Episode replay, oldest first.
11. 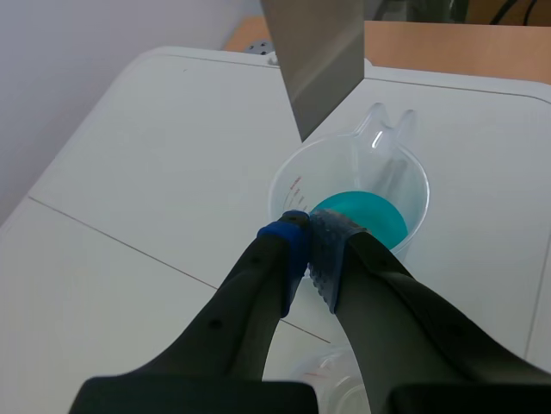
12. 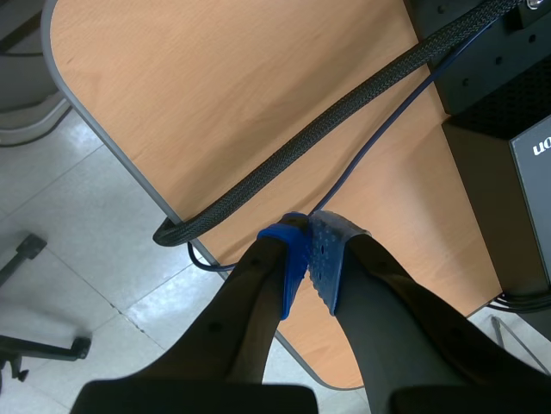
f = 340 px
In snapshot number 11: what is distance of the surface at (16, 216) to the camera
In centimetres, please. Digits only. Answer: 42.3
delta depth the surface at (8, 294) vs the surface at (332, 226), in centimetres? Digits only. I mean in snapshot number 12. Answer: 91.8
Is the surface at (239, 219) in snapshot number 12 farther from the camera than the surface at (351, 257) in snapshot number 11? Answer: yes
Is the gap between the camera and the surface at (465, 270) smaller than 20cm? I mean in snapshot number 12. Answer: no
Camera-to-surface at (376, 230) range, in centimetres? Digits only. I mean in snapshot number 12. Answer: 32.2
